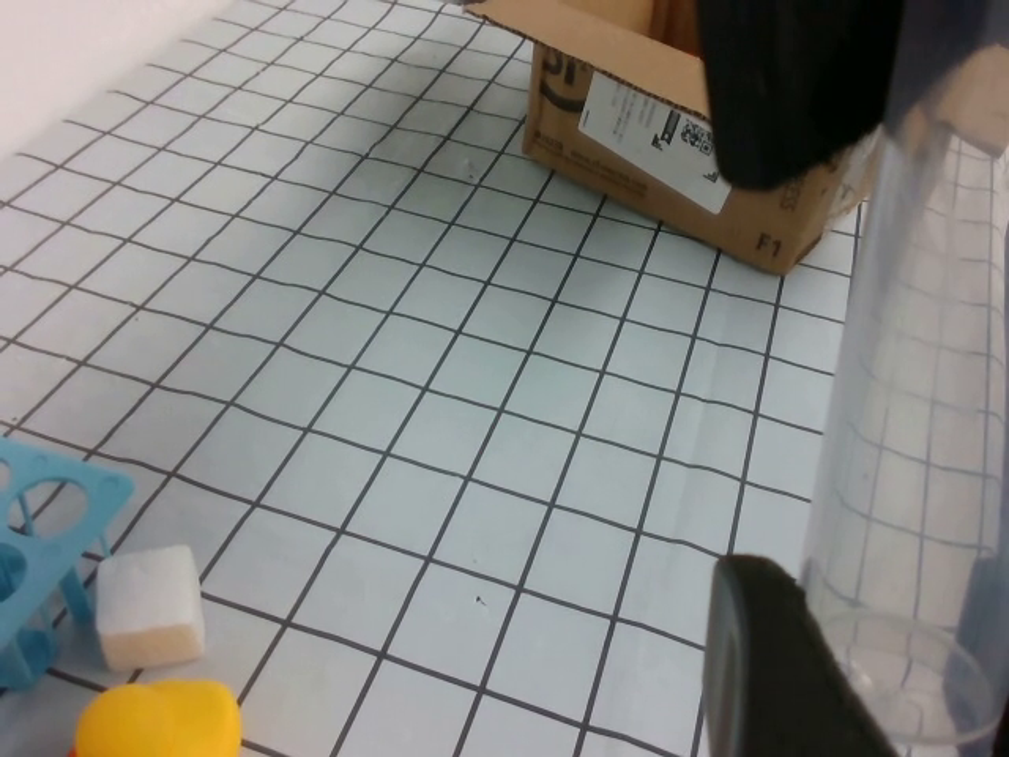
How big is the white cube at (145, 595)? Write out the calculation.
Actual size ≈ 4.2 cm
Edges: (140, 551), (155, 666)
Size in the image = sqrt((155 - 140)^2 + (666 - 551)^2) = 116 px
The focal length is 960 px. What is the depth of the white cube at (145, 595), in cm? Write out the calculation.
Depth = focal length * actual size / size in the image = 960 * 4.2 / 116 = 34.8 cm
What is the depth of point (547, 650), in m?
0.37
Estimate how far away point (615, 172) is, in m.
0.61
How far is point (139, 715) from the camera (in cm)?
29.6
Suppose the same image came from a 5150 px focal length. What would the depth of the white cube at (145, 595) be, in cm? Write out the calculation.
Depth = focal length * actual size / size in the image = 5150 * 4.2 / 116 = 186.5 cm
